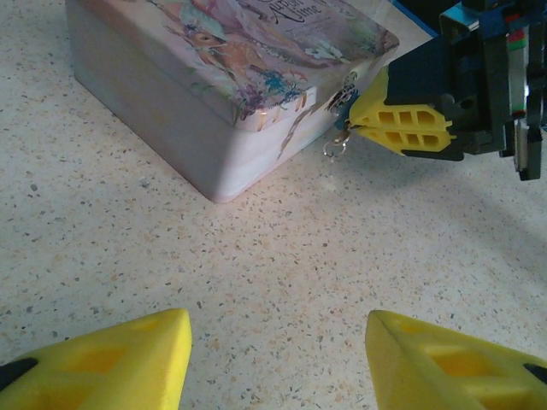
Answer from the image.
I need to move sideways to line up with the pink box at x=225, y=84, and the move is 3.0 cm to the left.
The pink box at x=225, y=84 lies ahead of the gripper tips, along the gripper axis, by 12.6 cm.
